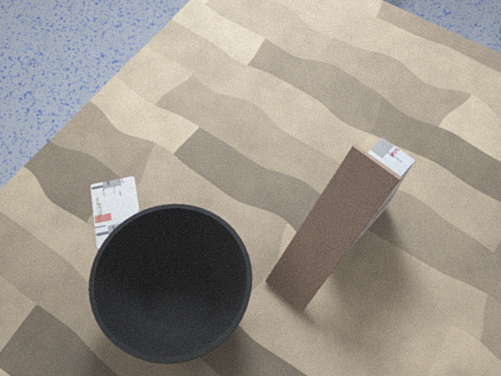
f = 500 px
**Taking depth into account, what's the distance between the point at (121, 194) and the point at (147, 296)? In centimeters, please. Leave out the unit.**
13.4

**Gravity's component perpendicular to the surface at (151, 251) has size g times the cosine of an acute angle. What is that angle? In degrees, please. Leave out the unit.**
56

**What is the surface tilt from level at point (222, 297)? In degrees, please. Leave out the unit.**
49

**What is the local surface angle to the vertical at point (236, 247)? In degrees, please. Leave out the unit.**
10

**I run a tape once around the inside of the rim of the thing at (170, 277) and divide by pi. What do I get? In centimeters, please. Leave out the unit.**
14.6

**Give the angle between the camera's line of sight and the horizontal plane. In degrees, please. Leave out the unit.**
63

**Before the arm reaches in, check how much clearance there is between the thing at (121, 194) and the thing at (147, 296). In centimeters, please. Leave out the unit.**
3.6

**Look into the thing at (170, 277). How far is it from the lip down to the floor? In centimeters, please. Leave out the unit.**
8.0

